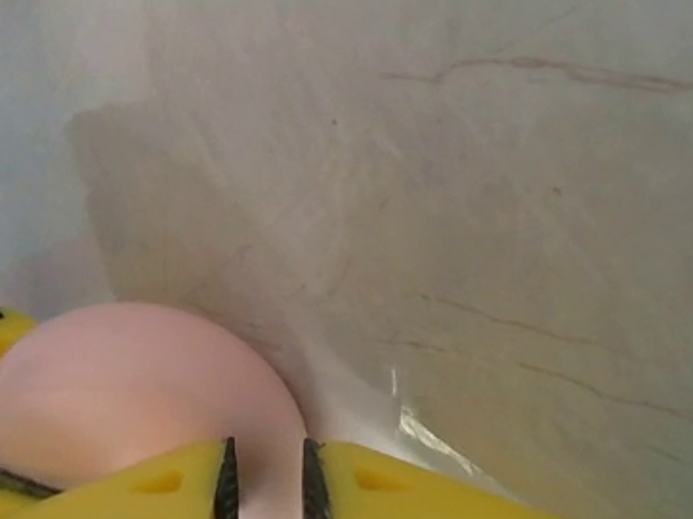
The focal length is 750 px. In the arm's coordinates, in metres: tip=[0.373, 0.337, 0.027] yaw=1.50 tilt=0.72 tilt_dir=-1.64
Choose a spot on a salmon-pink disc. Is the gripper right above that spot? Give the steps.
Salmon-pink disc: at (109, 386)
Where the gripper would land: (283, 466)
Gap right in the image ≈ -0.019 m
Gap up in the image ≈ 0.010 m
Image right, in the arm's axes = (cos(yaw), sin(yaw)) = (cos(1.50), sin(1.50)) = (0.071, 0.997)
Image up, in the arm's axes = (-sin(yaw), cos(yaw)) = (-0.997, 0.071)
Move = gap right * image right + gap up * image up = -0.019 * (0.071, 0.997) + 0.010 * (-0.997, 0.071) = (-0.011, -0.018) m
Goal = tip + move = (0.373, 0.337) + (-0.011, -0.018) = (0.362, 0.319) m
Length of the move = sqrt((-0.011)^2 + (-0.018)^2) = 0.021 m
Lined up (within 0.02 m)? 0.021 >= 0.02, so no
